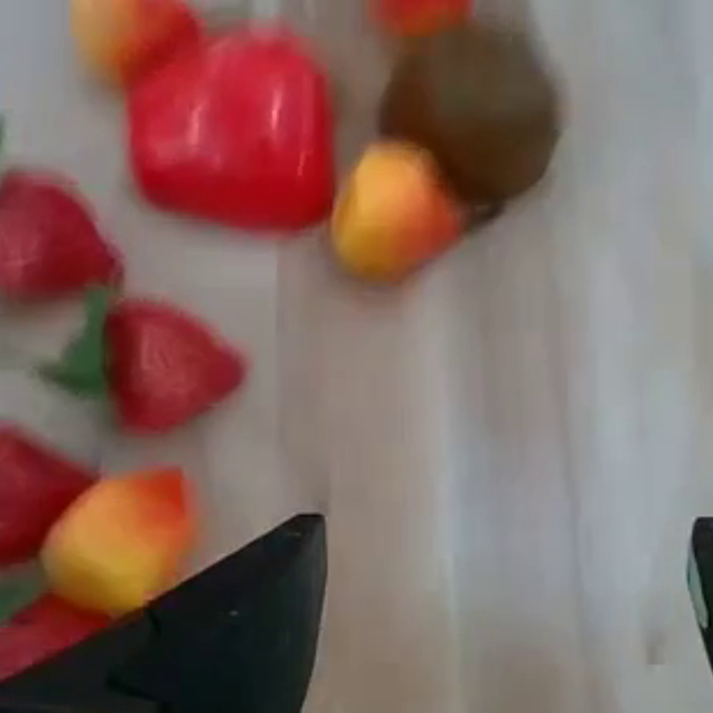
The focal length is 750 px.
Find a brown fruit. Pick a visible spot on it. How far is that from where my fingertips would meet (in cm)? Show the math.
Where the fingertips would meet: pixel (511, 544), depth ~ 10.9 cm
Brown fruit: pixel (471, 102), depth ~ 19.4 cm
Forward = object depth - fingertip depth = 19.4 - 10.9 = 8.5 cm
Right of the fingertips ~ -0.2 cm
Down from the fingertips ~ -10.0 cm
Straight-line distance = sqrt(forward**2 + right**2 + down**2) = sqrt(8.5**2 + (-0.2)**2 + (-10.0)**2) = 13.1 cm
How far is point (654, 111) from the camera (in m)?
0.23
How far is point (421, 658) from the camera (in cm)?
18.3
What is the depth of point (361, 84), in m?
0.22
